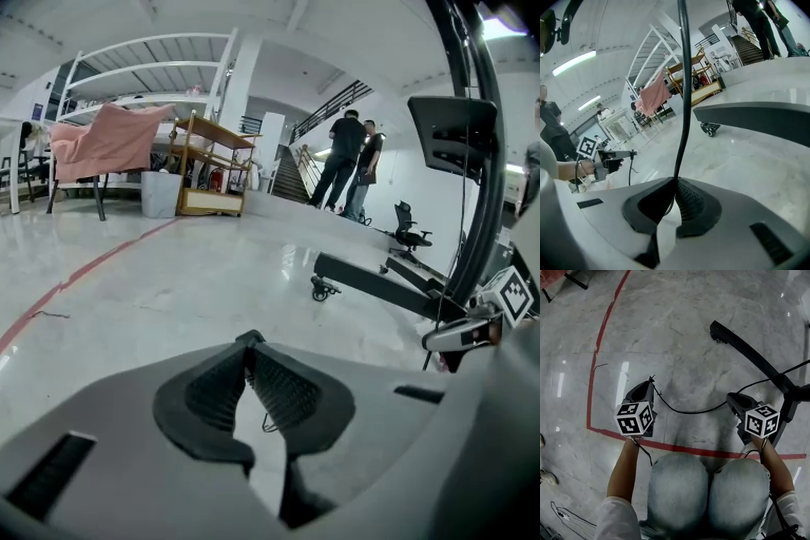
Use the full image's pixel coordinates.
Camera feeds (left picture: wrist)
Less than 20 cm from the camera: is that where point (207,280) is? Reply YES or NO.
NO
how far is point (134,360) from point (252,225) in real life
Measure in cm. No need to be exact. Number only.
110
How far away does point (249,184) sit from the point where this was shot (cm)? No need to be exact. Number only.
201
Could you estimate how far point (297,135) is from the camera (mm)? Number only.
5518
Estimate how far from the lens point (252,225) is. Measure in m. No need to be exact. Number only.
1.15
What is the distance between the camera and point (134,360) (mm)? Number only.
140
